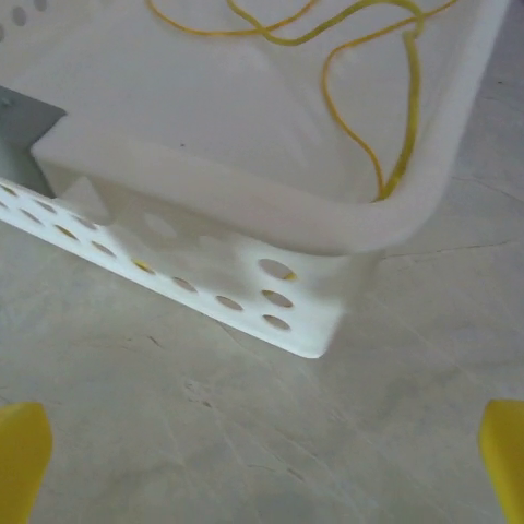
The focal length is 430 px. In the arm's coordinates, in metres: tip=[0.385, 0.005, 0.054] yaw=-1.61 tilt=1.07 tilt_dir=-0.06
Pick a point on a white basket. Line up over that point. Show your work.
White basket: pixel (197, 163)
Spot straight below the gripper: (260, 458)
Gap right in the image ≈ -0.012 m
Gap up in the image ≈ 0.030 m
Image right, in the arm's axes = (cos(yaw), sin(yaw)) = (cos(-1.61), sin(-1.61)) = (-0.039, -0.999)
Image up, in the arm's axes = (-sin(yaw), cos(yaw)) = (0.999, -0.039)
Move = gap right × image right + gap up × image up = -0.012 × (-0.039, -0.999) + 0.030 × (0.999, -0.039) = (0.030, 0.011) m
Goal = tip + move = (0.385, 0.005) + (0.030, 0.011) = (0.415, 0.016) m
Length of the move = √(0.030² + 0.011²) = 0.032 m
Lined up before moving (within 0.02 m)? 0.032 ≥ 0.02, so no
